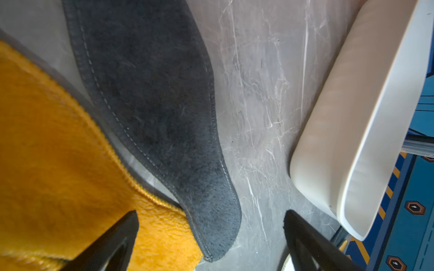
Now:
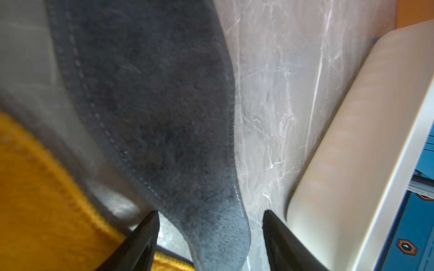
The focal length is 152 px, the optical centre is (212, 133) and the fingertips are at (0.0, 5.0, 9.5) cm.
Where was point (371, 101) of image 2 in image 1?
[355, 61]
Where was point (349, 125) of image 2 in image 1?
[337, 85]
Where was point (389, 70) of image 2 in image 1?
[370, 31]
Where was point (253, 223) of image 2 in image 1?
[260, 175]
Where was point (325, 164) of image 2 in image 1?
[318, 120]
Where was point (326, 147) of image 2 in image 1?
[319, 106]
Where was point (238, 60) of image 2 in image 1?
[234, 33]
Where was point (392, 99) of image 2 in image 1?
[372, 55]
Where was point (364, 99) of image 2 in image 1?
[349, 61]
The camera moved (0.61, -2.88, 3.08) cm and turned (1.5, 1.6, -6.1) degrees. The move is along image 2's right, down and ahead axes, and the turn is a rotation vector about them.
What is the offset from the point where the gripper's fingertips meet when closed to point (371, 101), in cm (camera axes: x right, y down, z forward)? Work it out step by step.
In image 1: (355, 61)
Lens distortion: small, but non-square pixels can throw off triangulation
Depth ≈ 18.0 cm
Right of the camera ≈ 18.9 cm
Down from the camera ≈ -3.6 cm
Offset = (right, down, depth) − fingertips = (18.9, -3.6, 18.0) − (0.0, 5.0, 9.5) = (18.9, -8.6, 8.5) cm
Between the fingers? no
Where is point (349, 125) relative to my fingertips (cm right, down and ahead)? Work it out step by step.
In image 1: (337, 85)
Lens distortion: small, but non-square pixels can throw off triangulation
Depth ≈ 18.3 cm
Right of the camera = (x − centre x) × depth / focal length = (349 − 212) × 18.3 / 152 = 16.5 cm
Down from the camera = (y − centre y) × depth / focal length = (125 − 133) × 18.3 / 152 = -1.0 cm
Offset = (right, down, depth) − fingertips = (16.5, -1.0, 18.3) − (0.0, 5.0, 9.5) = (16.5, -6.0, 8.8) cm
Between the fingers? no
